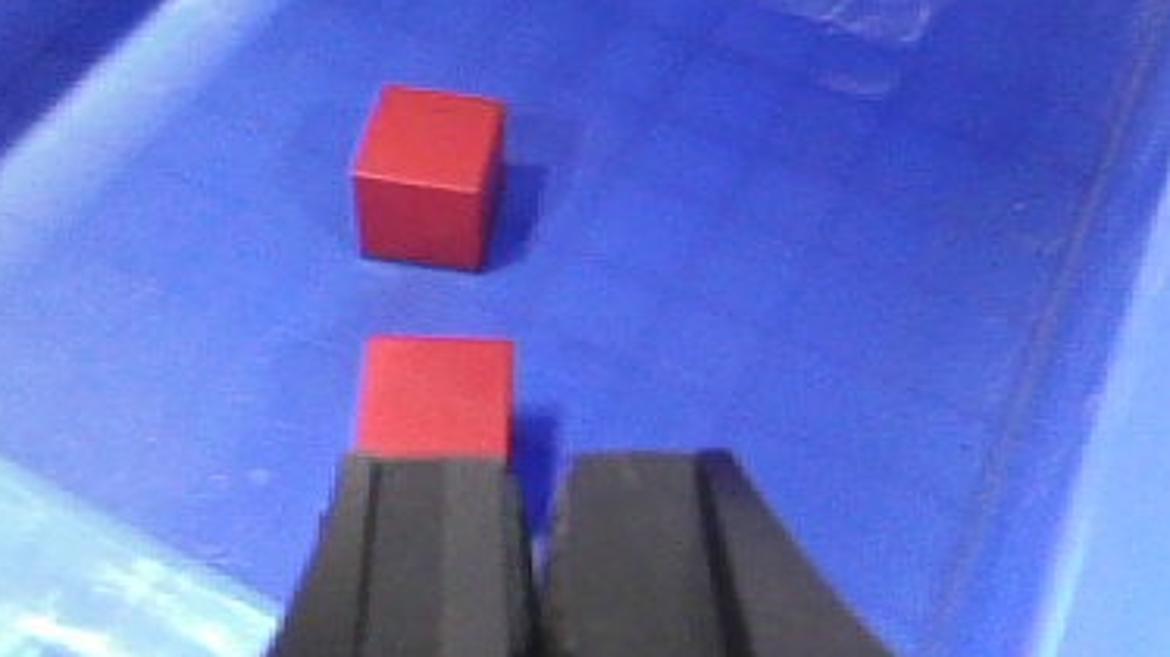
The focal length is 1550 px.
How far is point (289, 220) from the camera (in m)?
0.45
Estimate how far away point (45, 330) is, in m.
0.41
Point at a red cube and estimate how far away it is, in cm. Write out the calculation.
Pixel: (430, 157)
Opposite edges: (415, 260), (438, 92)
Apparent size = √((438 − 415)² + (260 − 92)²) = 170 px
Actual size ≈ 4.7 cm
Distance from the camera = focal length × actual size ÷ apparent size = 1550 × 4.7 ÷ 170 = 42.9 cm
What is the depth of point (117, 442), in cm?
39.0
